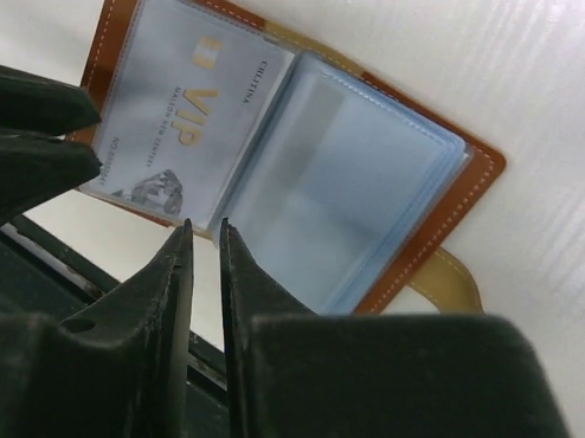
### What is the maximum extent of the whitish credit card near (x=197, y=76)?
9.0 centimetres

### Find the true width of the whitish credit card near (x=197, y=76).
5.8 centimetres

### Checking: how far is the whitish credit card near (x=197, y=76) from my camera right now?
17.9 centimetres

